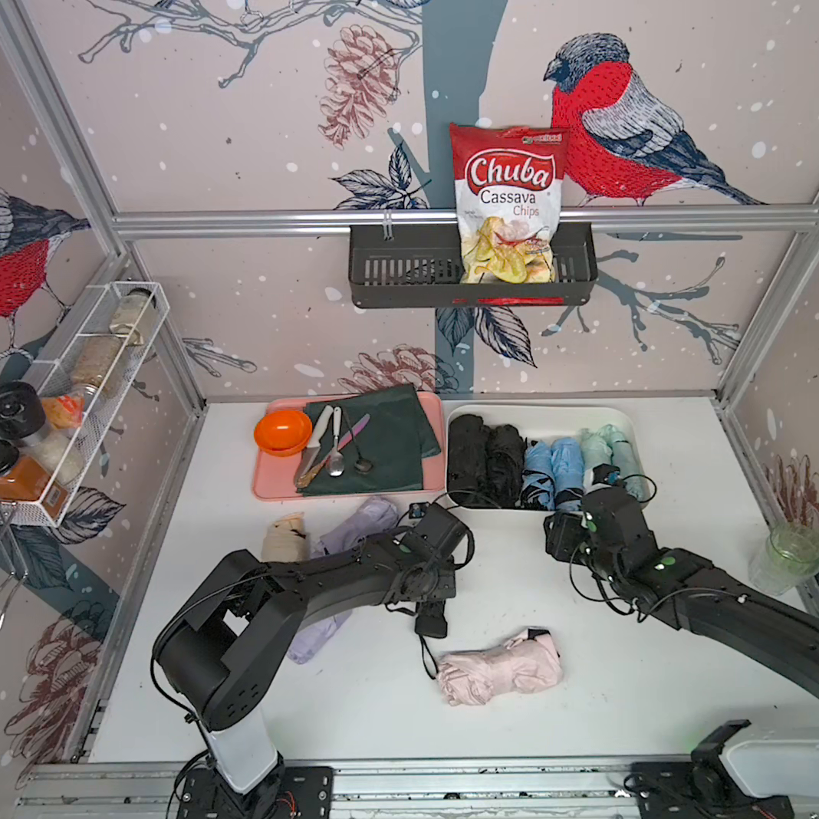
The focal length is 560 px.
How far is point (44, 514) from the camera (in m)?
0.648
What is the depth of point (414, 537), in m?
0.743
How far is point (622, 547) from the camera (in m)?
0.660
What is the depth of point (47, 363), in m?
0.780
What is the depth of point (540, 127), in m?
0.855
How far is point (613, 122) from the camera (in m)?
0.867
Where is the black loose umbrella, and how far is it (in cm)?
(502, 448), 105.0 cm
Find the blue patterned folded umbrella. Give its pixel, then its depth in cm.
(539, 466), 104.9 cm
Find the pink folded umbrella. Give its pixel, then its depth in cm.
(531, 660), 81.4 cm
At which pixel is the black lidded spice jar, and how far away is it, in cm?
(8, 410), 62.6 cm
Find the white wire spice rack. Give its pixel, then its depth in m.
(74, 396), 0.714 m
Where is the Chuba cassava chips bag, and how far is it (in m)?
(510, 180), 0.828 m
